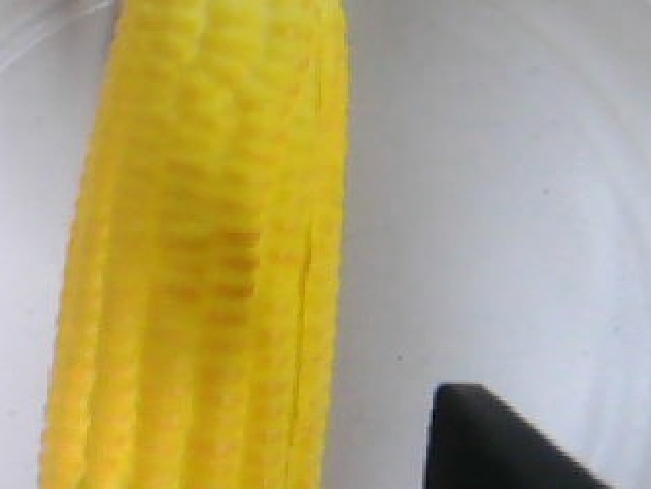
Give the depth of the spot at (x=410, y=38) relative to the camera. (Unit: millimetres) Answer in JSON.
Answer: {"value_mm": 184}
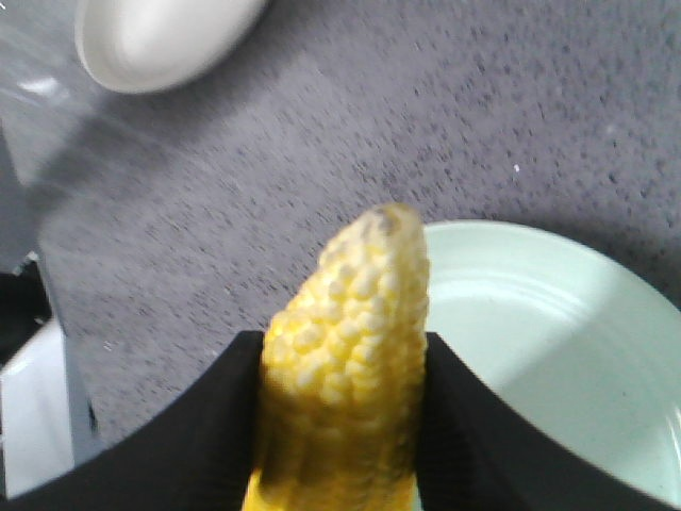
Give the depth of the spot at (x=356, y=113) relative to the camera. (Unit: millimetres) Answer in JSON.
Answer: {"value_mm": 289}
